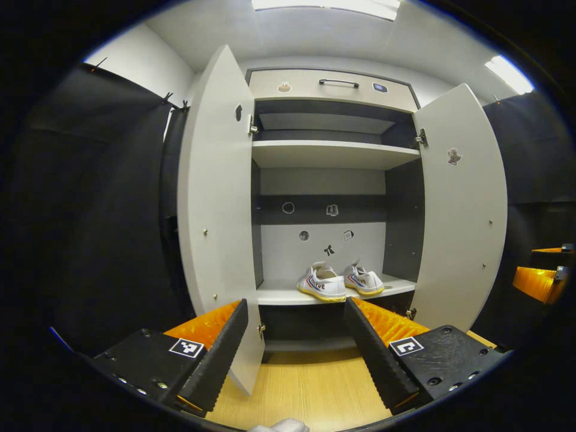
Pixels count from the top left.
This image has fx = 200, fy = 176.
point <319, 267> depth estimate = 50.0 centimetres
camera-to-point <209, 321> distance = 10.0 centimetres
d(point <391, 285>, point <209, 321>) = 52.9 centimetres
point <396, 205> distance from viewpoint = 57.7 centimetres
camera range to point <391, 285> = 46.6 centimetres
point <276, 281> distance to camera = 65.1 centimetres
